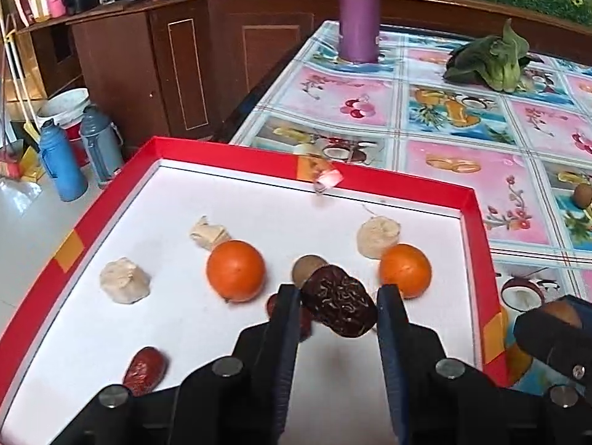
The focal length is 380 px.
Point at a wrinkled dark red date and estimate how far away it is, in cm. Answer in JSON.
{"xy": [340, 310], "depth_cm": 11.7}
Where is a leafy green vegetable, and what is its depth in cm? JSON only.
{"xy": [491, 60], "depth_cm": 46.5}
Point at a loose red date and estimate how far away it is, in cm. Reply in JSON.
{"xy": [143, 370], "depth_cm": 15.6}
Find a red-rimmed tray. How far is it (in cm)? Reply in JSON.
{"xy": [484, 263], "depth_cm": 22.5}
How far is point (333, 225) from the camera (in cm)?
26.7
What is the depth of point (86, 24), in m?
1.162
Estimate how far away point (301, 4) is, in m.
1.234
